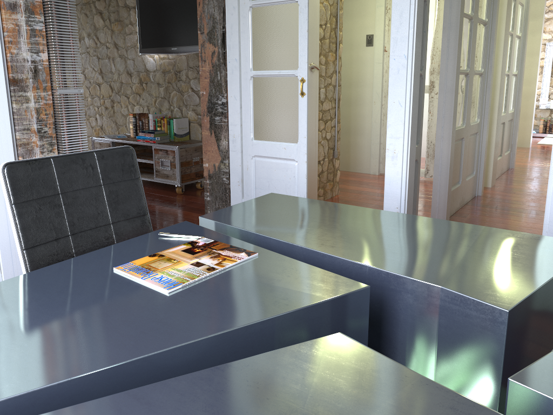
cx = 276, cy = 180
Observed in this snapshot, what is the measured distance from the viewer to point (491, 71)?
4.46 meters

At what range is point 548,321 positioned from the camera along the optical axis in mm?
1174

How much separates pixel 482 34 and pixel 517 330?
3921 millimetres

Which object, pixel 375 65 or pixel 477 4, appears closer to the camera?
pixel 477 4

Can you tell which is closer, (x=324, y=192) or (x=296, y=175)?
(x=296, y=175)

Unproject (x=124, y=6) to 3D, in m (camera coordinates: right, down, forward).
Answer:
(-1.76, -2.01, 5.52)

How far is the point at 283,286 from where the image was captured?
3.62 ft

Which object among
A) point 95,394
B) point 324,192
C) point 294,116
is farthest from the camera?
point 324,192

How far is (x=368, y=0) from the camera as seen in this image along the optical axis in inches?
215

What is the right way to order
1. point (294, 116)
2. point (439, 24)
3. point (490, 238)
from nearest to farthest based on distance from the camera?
point (490, 238), point (294, 116), point (439, 24)

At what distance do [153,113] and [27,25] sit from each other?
378 centimetres

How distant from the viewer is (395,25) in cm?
250

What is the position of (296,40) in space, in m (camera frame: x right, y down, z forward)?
(0.12, -0.85, 2.88)

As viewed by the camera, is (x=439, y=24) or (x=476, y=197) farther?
(x=439, y=24)

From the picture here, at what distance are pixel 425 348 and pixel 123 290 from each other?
2.38 ft

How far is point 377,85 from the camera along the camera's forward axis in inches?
219

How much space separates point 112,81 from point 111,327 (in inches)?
214

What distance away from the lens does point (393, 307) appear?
3.92ft

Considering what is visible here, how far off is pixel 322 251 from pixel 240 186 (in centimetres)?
202

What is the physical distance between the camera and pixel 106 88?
19.6ft

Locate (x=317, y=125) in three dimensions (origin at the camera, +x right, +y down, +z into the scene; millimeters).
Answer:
(366, -488, 4237)

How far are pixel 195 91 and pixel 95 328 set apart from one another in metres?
4.39

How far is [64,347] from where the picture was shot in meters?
0.86
